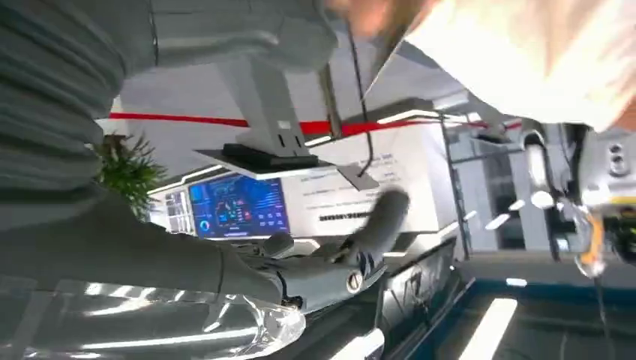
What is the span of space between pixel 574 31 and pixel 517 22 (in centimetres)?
8.1

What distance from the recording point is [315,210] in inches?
227.93

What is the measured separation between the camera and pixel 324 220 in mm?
5742

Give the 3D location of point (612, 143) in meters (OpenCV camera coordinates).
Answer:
(1.139, -0.150, 1.246)

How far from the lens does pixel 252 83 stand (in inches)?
44.24

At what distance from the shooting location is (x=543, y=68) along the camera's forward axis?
0.53 metres

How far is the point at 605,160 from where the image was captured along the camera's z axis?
50.09 inches

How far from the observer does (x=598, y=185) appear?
4.283ft

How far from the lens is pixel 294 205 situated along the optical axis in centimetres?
593.5

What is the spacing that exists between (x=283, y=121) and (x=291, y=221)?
4.91 meters

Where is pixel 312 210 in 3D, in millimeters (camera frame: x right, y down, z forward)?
(-110, 502, 5814)

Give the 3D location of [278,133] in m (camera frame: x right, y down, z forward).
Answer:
(-0.140, -0.173, 1.143)

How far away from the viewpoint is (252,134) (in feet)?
3.76

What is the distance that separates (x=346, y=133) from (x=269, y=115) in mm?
508

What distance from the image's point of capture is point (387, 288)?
236.2 cm
